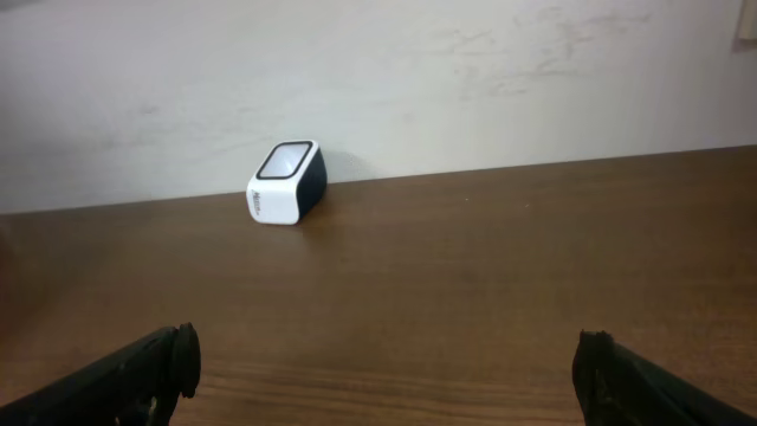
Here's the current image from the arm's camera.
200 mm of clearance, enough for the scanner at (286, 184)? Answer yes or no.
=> yes
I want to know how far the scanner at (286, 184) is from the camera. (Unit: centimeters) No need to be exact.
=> 54 cm
